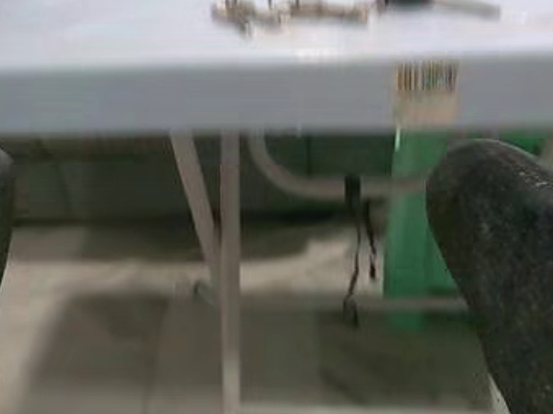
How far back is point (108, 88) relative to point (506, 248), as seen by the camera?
270 mm
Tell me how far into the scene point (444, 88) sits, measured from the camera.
340 mm
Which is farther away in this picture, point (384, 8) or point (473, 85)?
Point (384, 8)
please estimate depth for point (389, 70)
336 mm
